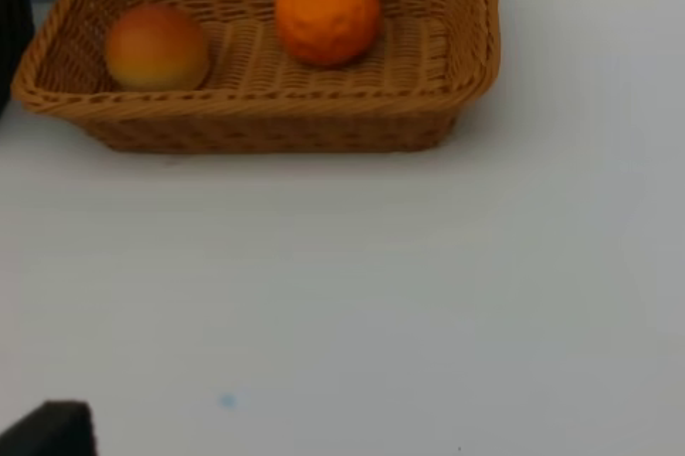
forward reach from the gripper tips to the tan basket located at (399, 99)	0.377 metres
